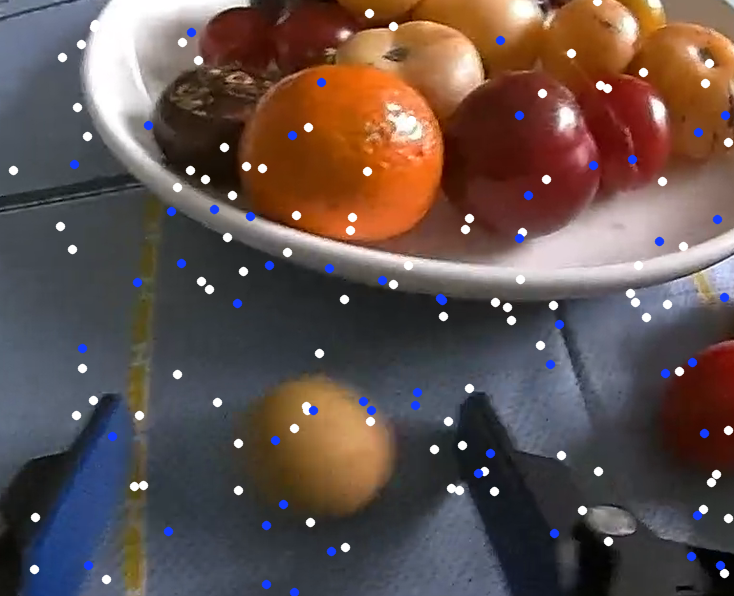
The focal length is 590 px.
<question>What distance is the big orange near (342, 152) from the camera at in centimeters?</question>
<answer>11.2</answer>
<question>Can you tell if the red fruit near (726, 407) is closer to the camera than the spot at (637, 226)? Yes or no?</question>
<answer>yes</answer>
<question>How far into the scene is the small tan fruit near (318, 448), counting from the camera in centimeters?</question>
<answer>10.5</answer>
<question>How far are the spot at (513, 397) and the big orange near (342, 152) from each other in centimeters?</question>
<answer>6.8</answer>
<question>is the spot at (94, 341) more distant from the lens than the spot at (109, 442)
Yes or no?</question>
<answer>yes</answer>
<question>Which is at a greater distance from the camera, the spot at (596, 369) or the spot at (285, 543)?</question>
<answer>spot at (596, 369)</answer>
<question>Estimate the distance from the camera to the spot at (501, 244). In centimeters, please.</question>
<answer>14.1</answer>
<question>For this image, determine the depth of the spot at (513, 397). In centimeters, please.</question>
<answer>13.4</answer>
